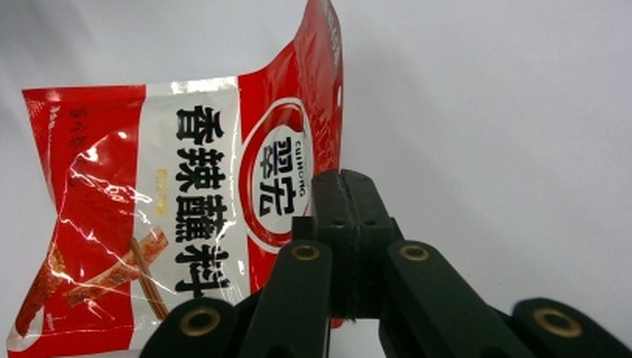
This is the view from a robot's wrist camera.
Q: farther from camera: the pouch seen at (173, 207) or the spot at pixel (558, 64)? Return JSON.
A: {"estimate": "spot at pixel (558, 64)"}
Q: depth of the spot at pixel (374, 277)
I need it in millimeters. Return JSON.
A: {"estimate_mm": 81}
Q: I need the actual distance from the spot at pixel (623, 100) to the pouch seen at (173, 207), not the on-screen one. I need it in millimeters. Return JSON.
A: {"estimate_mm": 277}
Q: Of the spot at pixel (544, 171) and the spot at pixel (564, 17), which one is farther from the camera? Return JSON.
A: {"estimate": "spot at pixel (564, 17)"}
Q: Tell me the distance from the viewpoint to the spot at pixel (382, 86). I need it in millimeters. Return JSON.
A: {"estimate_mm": 216}
